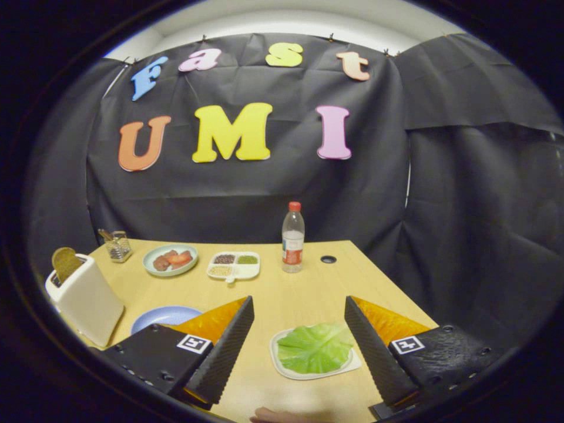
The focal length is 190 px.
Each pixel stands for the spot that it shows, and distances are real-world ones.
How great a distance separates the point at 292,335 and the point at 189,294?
11.32 inches

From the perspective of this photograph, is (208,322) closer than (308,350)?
Yes

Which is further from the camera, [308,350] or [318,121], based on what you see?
[318,121]

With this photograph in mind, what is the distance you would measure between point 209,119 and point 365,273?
3.125 ft

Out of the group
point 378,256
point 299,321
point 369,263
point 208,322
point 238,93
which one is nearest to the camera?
point 208,322

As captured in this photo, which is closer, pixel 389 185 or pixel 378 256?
pixel 389 185

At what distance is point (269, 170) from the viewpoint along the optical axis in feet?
2.684

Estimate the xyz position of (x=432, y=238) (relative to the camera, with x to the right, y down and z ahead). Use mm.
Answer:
(669, 140, 645)

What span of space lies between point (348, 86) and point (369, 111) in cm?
19.2

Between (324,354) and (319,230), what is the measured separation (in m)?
0.719

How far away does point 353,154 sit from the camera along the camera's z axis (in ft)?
2.679

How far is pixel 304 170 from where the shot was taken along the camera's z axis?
0.828 metres

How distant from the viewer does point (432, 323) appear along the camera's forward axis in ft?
0.777

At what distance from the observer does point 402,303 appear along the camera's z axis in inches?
13.46

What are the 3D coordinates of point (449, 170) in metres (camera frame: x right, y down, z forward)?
(0.681, -0.209, 0.533)

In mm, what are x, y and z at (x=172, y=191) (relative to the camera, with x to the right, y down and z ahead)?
(-517, -110, 772)

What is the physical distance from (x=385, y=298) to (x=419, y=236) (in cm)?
54.4

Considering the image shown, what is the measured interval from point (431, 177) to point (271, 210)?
0.765 metres

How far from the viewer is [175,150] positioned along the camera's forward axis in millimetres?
739

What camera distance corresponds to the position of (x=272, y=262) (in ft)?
1.994

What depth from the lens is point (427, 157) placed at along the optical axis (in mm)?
643

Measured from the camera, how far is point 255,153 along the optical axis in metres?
0.798

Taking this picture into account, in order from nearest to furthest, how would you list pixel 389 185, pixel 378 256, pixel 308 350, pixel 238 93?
pixel 308 350 → pixel 238 93 → pixel 389 185 → pixel 378 256
